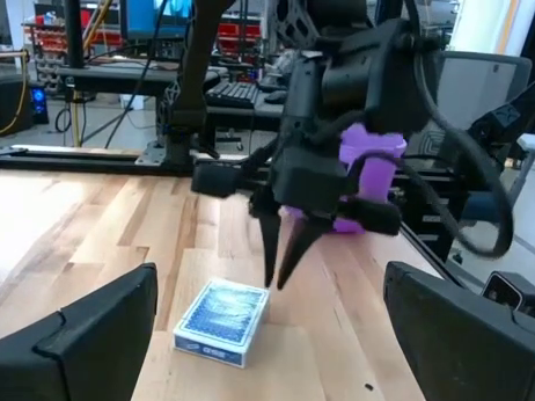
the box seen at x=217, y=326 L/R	Left.
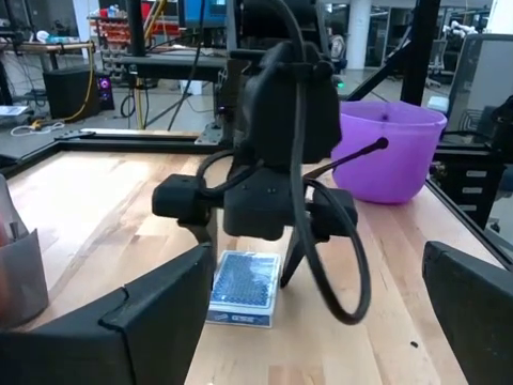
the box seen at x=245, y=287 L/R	Left.
